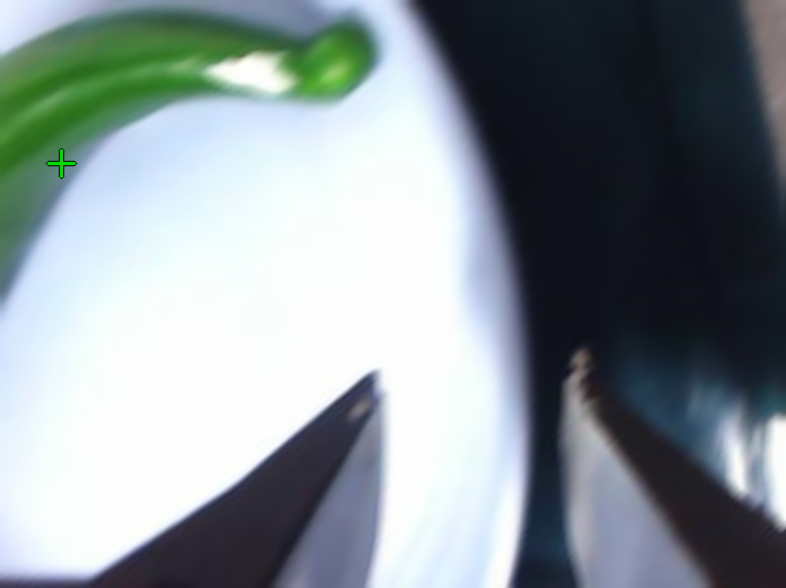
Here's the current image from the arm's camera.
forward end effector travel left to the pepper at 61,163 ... 0.064 m
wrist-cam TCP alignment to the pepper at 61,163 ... Left by 0.077 m, then up by 0.017 m
